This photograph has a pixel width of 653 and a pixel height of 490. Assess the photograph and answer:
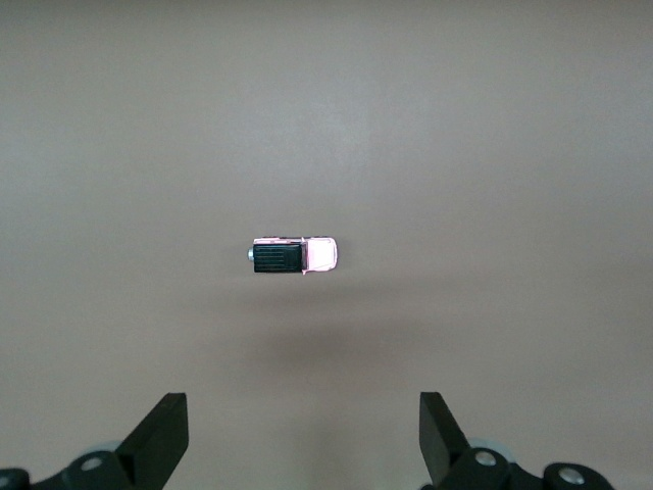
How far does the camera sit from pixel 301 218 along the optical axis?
0.615m

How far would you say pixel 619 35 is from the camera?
56.8 cm

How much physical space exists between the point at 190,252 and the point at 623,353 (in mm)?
718

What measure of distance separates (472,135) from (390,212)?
0.168m

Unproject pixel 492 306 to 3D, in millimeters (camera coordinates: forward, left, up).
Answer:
(629, -260, -91)

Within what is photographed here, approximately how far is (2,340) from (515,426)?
0.867 metres

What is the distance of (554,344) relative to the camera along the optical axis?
2.087ft

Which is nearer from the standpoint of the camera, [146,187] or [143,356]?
[146,187]

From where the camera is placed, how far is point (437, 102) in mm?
585

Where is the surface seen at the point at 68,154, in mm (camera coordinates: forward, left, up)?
(605, 403, 146)

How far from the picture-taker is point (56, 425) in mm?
671

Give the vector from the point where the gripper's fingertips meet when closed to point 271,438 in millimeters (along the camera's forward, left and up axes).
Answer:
(505, 88, -259)

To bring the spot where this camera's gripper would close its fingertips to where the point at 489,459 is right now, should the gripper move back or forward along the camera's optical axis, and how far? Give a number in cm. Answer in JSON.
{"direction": "back", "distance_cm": 5.7}

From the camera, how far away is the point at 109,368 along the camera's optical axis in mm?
655

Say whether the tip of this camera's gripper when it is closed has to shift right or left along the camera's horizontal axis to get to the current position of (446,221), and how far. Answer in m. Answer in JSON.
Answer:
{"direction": "right", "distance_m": 0.191}

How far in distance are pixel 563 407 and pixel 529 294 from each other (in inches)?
8.13

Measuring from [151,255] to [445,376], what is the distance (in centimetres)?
51.3

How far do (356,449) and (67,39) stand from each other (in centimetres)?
78.7

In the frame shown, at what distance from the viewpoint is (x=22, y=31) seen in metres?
0.580

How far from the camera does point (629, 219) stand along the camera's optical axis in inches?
23.82

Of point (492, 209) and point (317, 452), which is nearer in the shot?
point (492, 209)

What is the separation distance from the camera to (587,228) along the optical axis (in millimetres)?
608

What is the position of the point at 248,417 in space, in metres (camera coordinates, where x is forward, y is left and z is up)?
(0.664, 0.137, -0.282)

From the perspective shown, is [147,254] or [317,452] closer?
[147,254]

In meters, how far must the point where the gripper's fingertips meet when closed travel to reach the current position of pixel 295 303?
0.473
